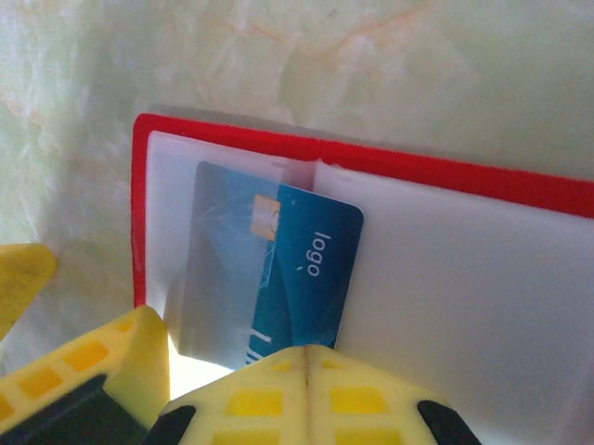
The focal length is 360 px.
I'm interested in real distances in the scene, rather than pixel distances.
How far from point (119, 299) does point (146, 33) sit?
108mm

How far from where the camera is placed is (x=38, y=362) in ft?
0.323

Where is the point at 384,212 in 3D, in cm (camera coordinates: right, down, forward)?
(2.0, -0.2, 8.4)

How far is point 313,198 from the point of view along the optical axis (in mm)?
92

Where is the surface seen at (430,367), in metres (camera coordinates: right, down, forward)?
(0.030, 0.034, 0.084)

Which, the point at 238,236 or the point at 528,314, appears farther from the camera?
the point at 238,236

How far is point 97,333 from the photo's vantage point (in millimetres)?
112

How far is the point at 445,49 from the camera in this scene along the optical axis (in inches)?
3.07

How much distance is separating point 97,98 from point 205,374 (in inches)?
4.69

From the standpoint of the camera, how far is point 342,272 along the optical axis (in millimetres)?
91

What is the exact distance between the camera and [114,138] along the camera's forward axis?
0.146 metres

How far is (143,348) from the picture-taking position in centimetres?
10.9

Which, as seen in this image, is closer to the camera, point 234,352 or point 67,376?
point 67,376

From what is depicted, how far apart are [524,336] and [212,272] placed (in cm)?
8.5

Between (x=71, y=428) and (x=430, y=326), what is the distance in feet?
0.288

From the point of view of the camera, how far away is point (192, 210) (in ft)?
0.383

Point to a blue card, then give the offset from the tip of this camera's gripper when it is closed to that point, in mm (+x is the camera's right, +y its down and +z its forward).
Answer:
(316, 264), offset (2, -26, 1)

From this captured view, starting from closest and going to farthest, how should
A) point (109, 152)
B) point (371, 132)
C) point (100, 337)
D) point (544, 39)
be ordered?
1. point (544, 39)
2. point (371, 132)
3. point (100, 337)
4. point (109, 152)
